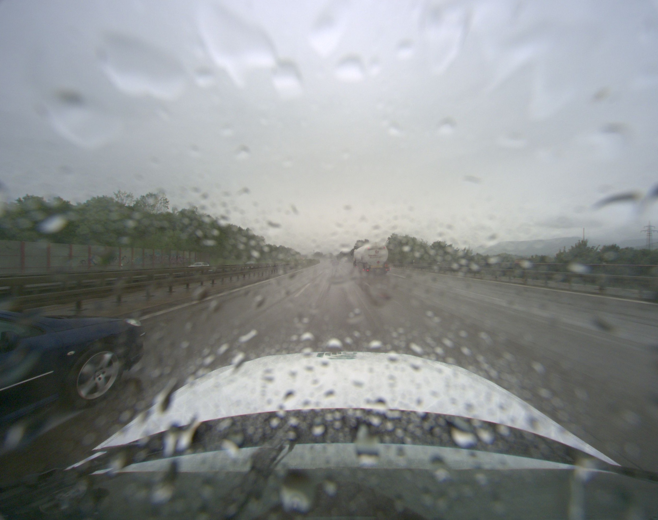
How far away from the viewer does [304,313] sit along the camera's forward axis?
24.4 ft

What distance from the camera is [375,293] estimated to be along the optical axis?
75.8 feet

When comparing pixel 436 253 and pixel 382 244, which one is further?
pixel 436 253

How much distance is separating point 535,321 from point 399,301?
16.8m

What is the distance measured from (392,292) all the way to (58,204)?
62305 millimetres

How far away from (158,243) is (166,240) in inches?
91.3

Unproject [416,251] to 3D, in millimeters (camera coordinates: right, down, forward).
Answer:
(19242, -1701, 57432)

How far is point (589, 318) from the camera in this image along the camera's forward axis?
6.04 metres

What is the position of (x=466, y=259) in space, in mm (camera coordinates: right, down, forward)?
(28840, 173, 53597)

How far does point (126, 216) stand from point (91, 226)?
20.8 metres

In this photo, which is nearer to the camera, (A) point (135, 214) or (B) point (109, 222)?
(B) point (109, 222)

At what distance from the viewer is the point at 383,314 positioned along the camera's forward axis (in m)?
22.7

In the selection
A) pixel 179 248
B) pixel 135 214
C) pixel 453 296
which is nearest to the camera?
pixel 453 296

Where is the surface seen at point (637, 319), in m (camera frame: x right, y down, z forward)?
(7.25, 1.44, 5.88)

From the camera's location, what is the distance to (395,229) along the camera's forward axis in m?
23.0

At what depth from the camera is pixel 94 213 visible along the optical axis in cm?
4865

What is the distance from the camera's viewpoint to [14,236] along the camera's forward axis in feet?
120

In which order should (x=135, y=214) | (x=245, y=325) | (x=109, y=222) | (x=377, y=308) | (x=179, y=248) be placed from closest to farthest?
(x=245, y=325)
(x=377, y=308)
(x=109, y=222)
(x=179, y=248)
(x=135, y=214)

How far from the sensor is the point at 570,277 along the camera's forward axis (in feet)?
37.4

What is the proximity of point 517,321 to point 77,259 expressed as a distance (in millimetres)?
39385

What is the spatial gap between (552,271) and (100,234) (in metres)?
57.0

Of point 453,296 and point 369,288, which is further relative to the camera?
point 369,288

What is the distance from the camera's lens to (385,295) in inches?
902
